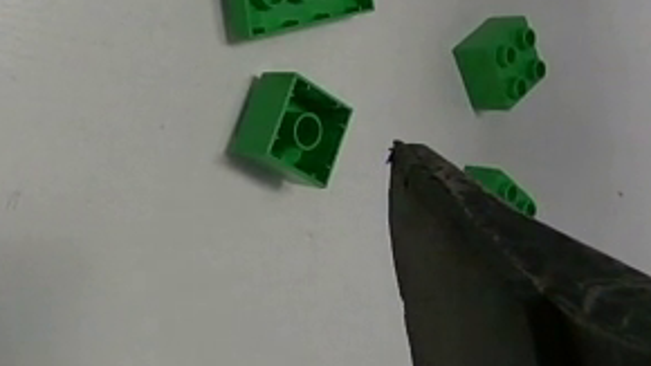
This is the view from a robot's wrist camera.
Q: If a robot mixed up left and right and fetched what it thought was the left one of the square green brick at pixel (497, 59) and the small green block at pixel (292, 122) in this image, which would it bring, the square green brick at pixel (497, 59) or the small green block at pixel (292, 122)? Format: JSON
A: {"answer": "the square green brick"}
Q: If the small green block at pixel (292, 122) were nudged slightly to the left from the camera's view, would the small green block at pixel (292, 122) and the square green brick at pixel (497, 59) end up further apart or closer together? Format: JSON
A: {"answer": "further apart"}
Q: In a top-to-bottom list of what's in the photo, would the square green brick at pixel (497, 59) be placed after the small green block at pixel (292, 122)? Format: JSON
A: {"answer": "no"}
